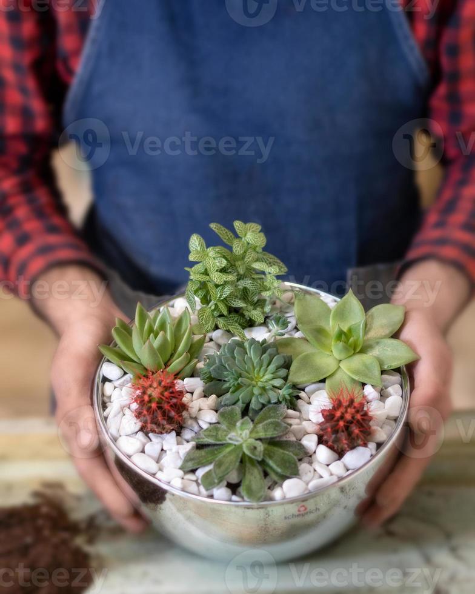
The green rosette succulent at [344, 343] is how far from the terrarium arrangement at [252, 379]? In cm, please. 7.8
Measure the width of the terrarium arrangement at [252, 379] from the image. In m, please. 0.226
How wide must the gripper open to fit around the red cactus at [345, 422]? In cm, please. 3.6
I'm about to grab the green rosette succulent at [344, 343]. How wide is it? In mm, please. 100
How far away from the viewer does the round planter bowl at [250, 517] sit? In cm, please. 64.5
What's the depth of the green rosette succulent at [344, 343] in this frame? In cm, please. 71.7
